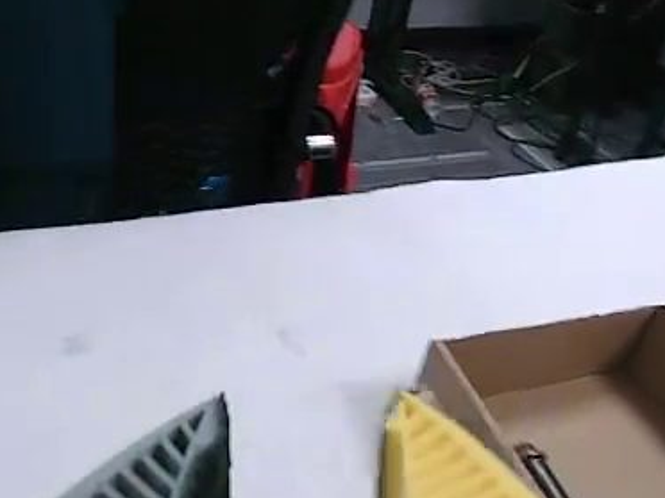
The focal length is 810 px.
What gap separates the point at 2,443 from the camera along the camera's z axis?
358mm

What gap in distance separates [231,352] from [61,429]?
3.80 inches

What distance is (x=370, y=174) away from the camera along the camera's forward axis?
1.94 meters

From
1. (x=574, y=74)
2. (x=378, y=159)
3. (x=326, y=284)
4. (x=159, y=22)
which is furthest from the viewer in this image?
(x=574, y=74)

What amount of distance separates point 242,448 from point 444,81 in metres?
2.12

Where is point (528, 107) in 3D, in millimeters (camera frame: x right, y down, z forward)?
(561, -406, 2361)

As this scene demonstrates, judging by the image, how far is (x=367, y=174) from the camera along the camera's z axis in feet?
6.36

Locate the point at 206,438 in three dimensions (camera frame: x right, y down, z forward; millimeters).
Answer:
(-18, 27, 113)

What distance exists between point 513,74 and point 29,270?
2226mm

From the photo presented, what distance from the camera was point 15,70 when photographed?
0.46 meters

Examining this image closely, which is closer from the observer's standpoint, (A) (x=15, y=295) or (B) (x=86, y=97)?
(A) (x=15, y=295)

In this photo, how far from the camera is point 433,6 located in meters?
2.44

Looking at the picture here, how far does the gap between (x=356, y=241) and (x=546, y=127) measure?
1.88 m

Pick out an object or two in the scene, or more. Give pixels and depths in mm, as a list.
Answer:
- box (544, 338): 418 mm

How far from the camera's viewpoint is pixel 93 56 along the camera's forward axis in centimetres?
48.4

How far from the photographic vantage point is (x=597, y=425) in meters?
0.43

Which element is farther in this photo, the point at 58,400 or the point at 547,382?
the point at 547,382

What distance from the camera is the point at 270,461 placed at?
37.6cm
